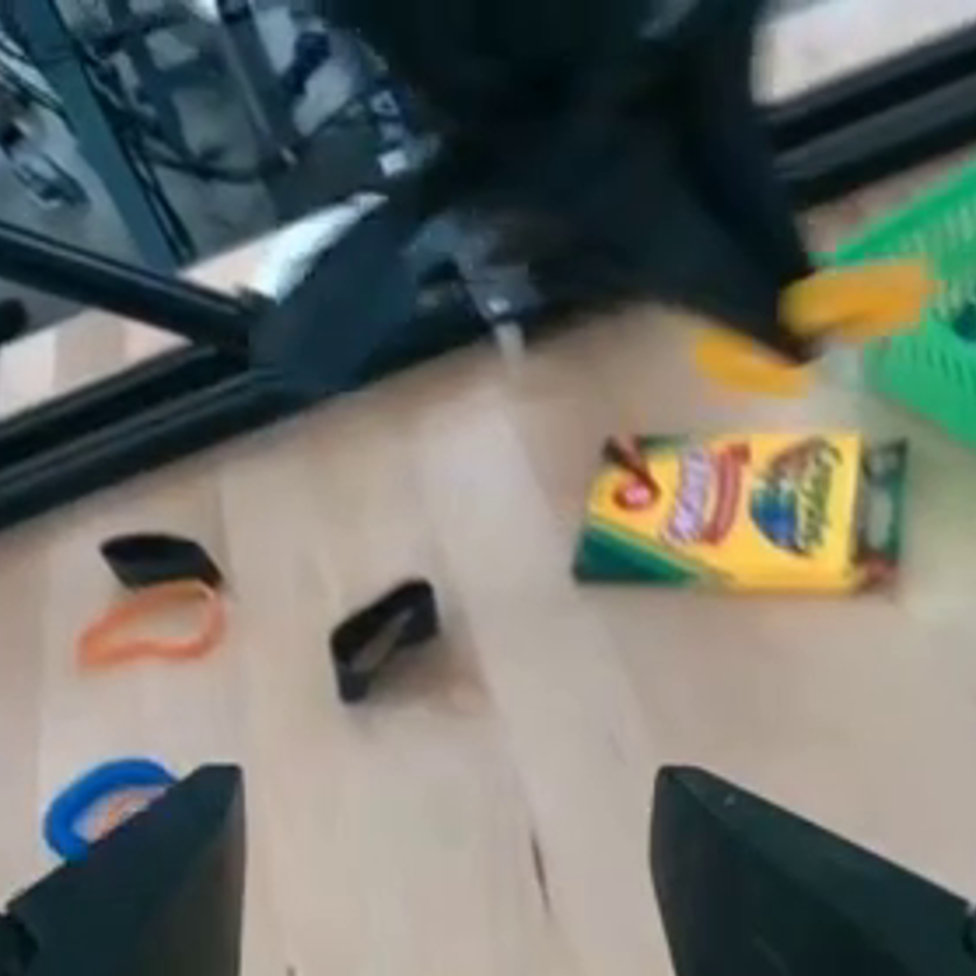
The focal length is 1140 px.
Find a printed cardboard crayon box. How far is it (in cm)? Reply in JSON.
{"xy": [767, 512], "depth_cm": 41.4}
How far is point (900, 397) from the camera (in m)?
0.43
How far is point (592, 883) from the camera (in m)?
0.35
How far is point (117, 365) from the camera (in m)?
0.67
